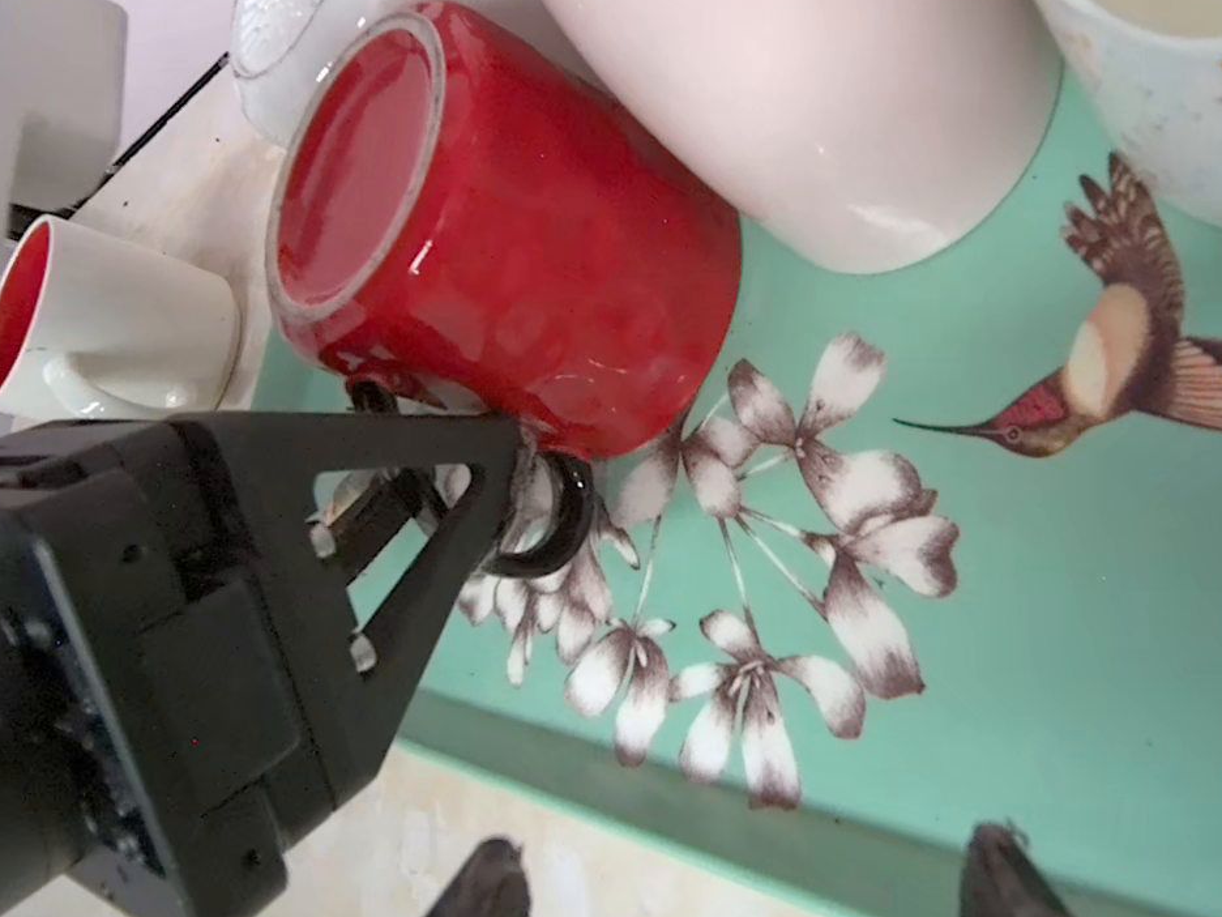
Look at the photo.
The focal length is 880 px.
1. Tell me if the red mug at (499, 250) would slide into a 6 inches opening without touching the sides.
yes
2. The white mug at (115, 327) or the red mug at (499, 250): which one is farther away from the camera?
the white mug
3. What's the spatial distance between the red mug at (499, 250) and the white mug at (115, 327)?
12.0 inches
